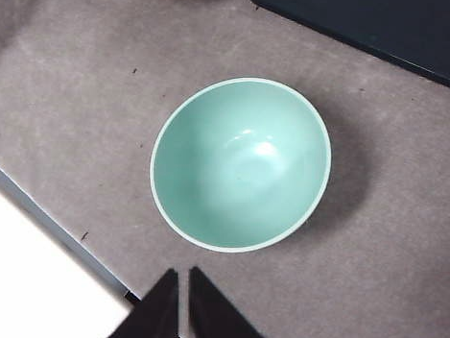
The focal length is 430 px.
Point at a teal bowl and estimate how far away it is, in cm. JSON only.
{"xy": [241, 165], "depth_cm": 33.7}
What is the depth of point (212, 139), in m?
0.336
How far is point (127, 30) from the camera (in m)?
0.419
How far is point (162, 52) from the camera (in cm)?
39.6
